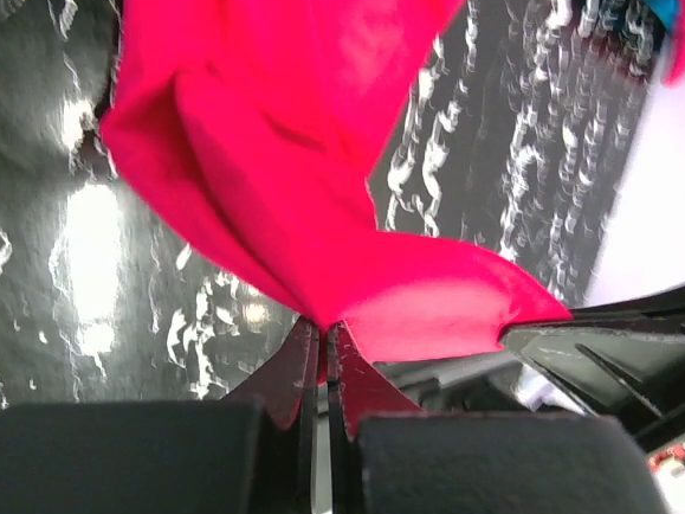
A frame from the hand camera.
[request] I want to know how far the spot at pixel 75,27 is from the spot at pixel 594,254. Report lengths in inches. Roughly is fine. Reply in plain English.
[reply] I get 27 inches.
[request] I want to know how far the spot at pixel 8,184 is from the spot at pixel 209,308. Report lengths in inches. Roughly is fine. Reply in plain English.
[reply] I get 5 inches.
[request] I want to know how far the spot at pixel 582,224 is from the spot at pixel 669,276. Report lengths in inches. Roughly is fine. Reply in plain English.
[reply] I get 6 inches.
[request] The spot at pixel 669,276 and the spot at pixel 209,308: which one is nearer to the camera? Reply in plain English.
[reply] I'd say the spot at pixel 209,308.
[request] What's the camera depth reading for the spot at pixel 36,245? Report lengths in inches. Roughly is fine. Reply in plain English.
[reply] Looks like 9 inches.
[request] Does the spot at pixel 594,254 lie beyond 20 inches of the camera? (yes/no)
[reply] yes
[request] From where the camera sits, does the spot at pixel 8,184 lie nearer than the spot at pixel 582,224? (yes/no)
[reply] yes
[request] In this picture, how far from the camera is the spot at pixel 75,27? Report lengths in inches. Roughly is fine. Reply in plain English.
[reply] Around 9 inches.
